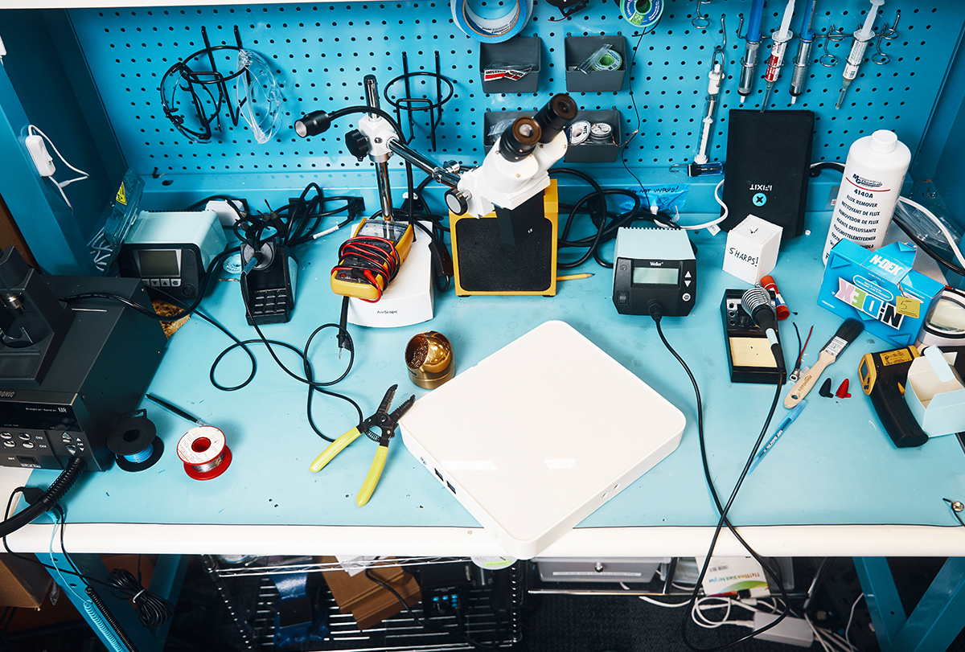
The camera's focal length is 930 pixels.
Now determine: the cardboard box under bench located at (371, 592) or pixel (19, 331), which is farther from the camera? The cardboard box under bench located at (371, 592)
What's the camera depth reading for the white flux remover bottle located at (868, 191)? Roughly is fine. Approx. 4ft
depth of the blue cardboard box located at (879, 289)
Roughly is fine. Approx. 4ft
